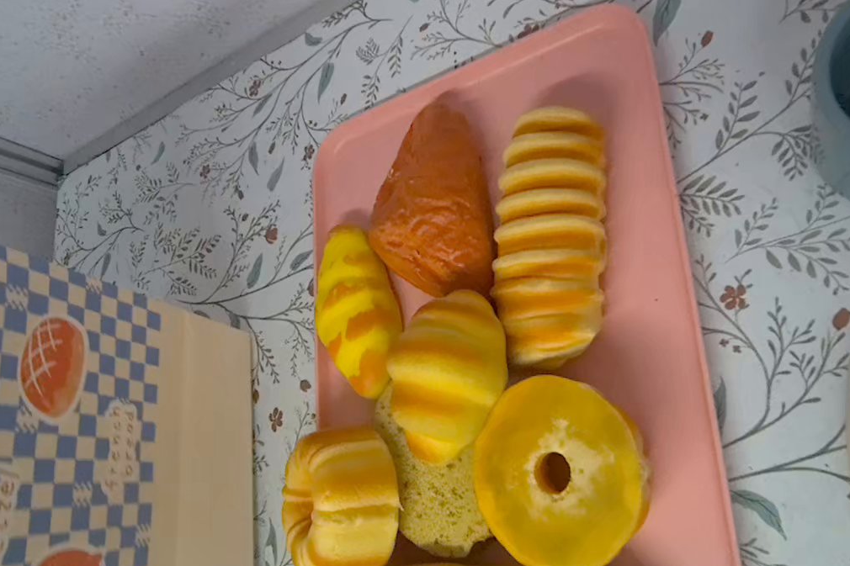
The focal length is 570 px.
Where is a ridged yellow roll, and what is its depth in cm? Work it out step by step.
Location: (357, 306)
Edges: (358, 228), (358, 394)
Apparent span = 394 - 228 = 166 px
Real span ≈ 11.2 cm
Depth = focal length × real span / apparent span = 570 × 11.2 / 166 = 38.5 cm
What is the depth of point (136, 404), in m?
0.363
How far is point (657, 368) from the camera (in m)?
0.310
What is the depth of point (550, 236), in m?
0.313
